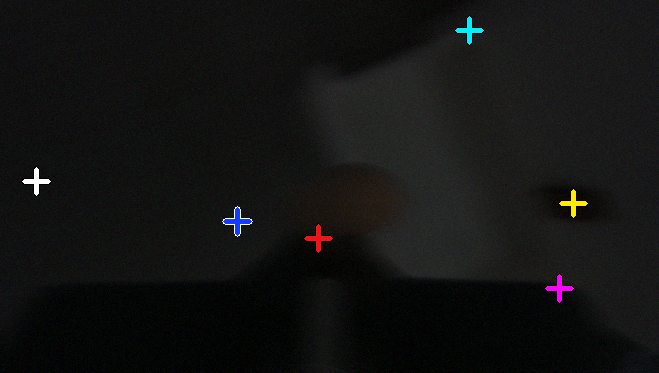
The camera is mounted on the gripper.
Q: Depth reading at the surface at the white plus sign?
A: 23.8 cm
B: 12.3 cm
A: A
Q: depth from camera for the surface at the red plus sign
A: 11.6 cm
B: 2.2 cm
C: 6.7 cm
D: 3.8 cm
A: A
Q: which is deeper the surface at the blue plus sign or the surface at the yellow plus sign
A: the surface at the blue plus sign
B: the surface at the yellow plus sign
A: A
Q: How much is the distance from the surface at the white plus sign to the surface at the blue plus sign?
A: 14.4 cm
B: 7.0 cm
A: A
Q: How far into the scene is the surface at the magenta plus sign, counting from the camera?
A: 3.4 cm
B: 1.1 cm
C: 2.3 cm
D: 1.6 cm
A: A
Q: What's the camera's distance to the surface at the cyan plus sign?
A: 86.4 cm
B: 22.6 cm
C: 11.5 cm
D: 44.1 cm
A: B
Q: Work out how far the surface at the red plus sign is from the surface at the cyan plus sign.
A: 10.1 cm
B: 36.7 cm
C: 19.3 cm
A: C
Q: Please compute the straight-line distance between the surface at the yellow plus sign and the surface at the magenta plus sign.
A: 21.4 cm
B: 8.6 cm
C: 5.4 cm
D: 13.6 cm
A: A
